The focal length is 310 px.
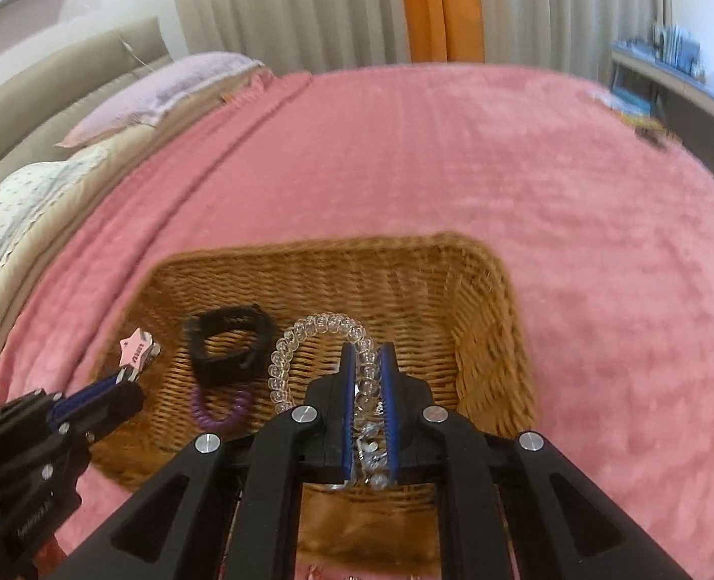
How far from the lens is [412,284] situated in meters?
0.21

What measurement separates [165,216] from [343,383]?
444 mm

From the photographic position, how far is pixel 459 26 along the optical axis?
45.01 inches

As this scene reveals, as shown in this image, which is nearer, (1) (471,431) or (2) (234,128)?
(1) (471,431)

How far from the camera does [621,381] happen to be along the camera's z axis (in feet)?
0.51

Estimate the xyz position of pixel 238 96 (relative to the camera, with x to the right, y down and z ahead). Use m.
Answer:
(-0.397, -0.633, 0.830)

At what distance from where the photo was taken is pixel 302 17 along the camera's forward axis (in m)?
1.22

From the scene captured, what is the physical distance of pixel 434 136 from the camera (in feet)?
1.43

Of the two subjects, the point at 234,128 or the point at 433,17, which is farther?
the point at 433,17

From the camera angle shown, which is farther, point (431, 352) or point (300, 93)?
point (300, 93)

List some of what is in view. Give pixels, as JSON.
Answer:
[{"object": "purple spiral tie", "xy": [221, 408]}, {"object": "black band", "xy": [231, 343]}, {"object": "clear spiral hair tie", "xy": [311, 330]}]

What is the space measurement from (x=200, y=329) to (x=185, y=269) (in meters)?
0.09

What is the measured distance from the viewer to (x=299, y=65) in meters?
1.46

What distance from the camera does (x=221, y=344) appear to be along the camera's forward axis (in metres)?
0.23

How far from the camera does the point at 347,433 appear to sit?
0.249ft

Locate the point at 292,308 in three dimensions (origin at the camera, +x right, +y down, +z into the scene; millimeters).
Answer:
(-50, 14, 237)

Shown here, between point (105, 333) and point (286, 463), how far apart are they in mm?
349

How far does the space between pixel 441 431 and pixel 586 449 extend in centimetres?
15.0
